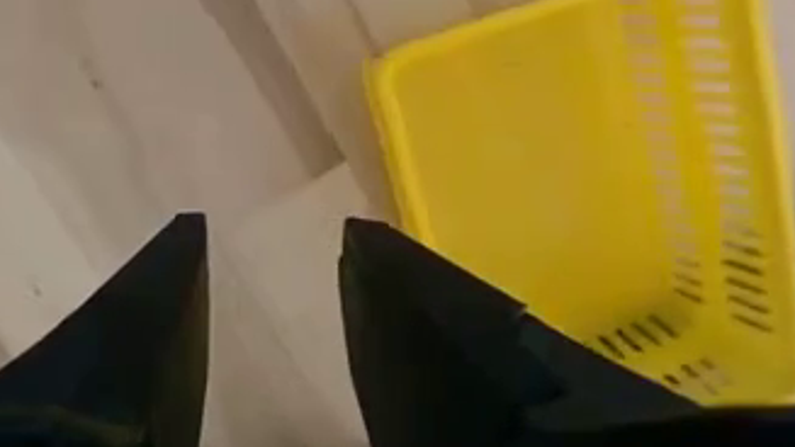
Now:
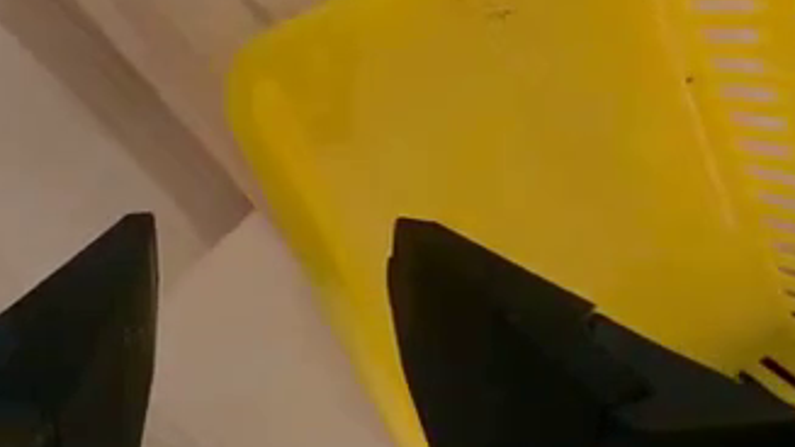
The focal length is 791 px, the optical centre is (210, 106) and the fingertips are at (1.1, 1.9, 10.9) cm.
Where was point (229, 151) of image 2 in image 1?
[338, 122]
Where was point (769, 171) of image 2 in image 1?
[669, 194]
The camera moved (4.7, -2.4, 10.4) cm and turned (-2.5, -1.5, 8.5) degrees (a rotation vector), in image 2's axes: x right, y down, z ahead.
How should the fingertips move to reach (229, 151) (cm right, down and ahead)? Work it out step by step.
Match in image 1: (338, 122)
Lens distortion: small
Corrected for the turn = (338, 122) rotated by (2.5, 1.5, -8.5) degrees = (358, 67)
Parallax in x = 358 - 229 = 129 px
Pixels from centre = 358 - 210 = 148 px
Depth = (focal length · move right - pixels from centre · move ahead) / parallax = (791 · 4.7 - 148 · 10.4) / 129 = (3717.7 - 1539.2) / 129 = 2178.5 / 129 = 16.9 cm
Right of the camera = (x - centre x) · depth / focal length = (229 - 210) · 16.9 / 791 = 0.4 cm
Down from the camera = (y - centre y) · depth / focal length = (151 - 106) · 16.9 / 791 = 1.0 cm
From the fingertips = (right, down, depth) - fingertips = (0.4, 1.0, 16.9) - (1.1, 1.9, 10.9) = (-0.7, -0.9, 6.0) cm
Between the fingers? no
